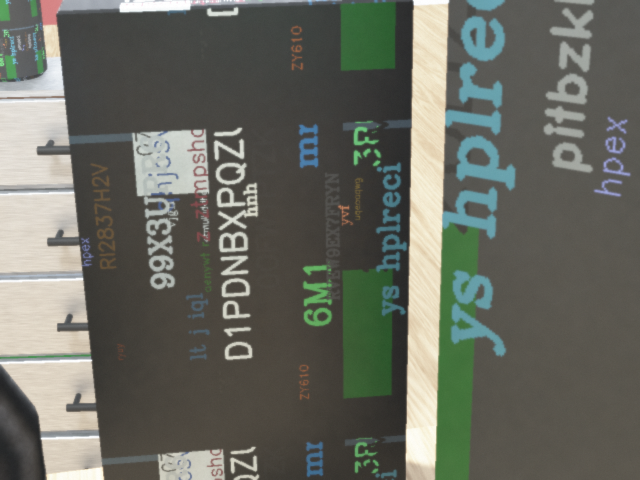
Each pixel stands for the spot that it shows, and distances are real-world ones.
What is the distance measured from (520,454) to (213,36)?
0.14 meters

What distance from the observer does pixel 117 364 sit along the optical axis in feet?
1.12

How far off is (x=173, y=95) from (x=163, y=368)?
0.278ft

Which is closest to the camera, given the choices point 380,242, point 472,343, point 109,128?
point 472,343

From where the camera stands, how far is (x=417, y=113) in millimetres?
3302

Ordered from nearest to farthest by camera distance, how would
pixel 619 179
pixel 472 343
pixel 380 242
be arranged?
pixel 619 179 → pixel 472 343 → pixel 380 242

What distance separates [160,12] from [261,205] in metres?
0.06

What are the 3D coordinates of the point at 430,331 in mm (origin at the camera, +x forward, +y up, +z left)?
(2027, -162, -196)

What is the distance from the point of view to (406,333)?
351 millimetres

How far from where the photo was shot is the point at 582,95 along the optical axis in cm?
22.7

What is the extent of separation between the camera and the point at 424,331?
202.8 centimetres

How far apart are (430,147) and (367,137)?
270.3 centimetres

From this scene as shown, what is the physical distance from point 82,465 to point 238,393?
123.9 cm

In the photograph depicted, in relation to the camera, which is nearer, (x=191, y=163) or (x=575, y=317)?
(x=575, y=317)

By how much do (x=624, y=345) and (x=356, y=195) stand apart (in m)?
0.11

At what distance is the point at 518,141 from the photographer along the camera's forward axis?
0.24 m

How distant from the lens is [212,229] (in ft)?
1.08

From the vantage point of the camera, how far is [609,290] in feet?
0.78

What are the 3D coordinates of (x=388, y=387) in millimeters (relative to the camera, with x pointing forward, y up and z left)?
(357, -46, -21)

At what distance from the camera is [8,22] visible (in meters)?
1.35

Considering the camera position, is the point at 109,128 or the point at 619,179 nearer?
the point at 619,179

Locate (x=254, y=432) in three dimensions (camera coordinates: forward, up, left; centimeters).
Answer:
(35.8, -6.0, 2.0)
